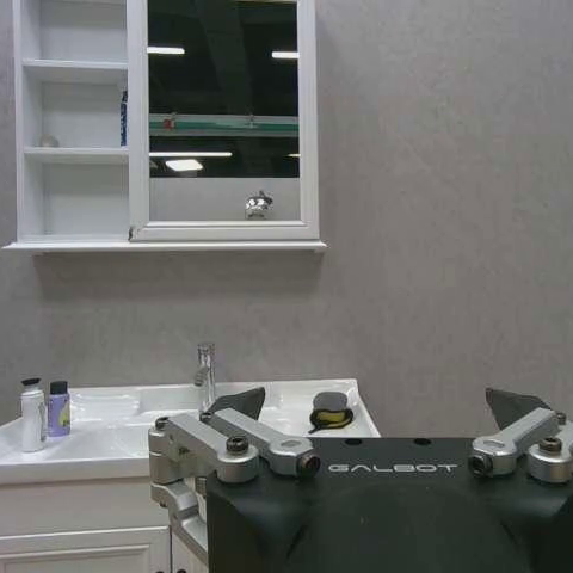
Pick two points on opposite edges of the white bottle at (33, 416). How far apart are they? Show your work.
True size ≈ 15.0 cm
Edge pixels: (32, 378), (34, 450)
Size in pixels = √((34 - 32)² + (450 - 378)²) = 72 px
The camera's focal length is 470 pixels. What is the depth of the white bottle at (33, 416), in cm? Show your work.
Distance = focal length · true size / size in pixels = 470 · 15.0 / 72 = 97.9 cm
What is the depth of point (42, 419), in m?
0.96
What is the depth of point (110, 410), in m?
1.20
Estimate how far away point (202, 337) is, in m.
1.28
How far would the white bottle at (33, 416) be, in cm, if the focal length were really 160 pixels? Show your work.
Distance = focal length · true size / size in pixels = 160 · 15.0 / 72 = 33.3 cm
